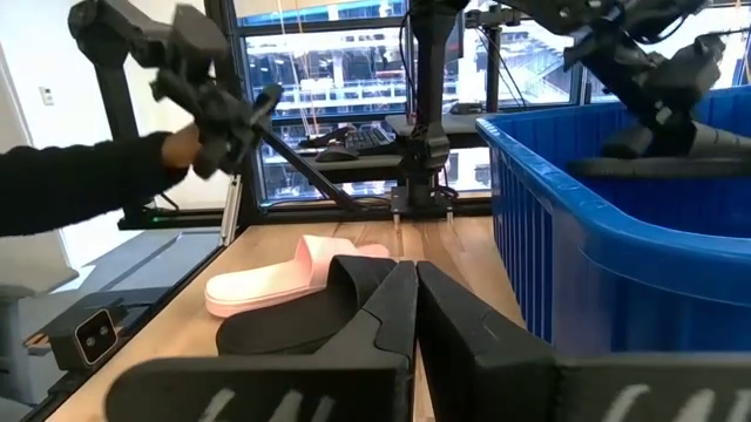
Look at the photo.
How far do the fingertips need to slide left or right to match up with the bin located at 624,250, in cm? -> 7.9 cm right
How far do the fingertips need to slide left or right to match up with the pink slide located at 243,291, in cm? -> 18.5 cm left
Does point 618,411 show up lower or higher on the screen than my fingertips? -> Lower
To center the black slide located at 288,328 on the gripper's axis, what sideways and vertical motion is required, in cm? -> 10.7 cm left, 19.4 cm down
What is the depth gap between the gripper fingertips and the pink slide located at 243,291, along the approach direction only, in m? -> 0.317 m
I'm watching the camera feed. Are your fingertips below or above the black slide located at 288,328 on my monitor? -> Above
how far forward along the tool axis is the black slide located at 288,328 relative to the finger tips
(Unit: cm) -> 22.8 cm
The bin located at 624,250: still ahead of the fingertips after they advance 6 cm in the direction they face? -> No
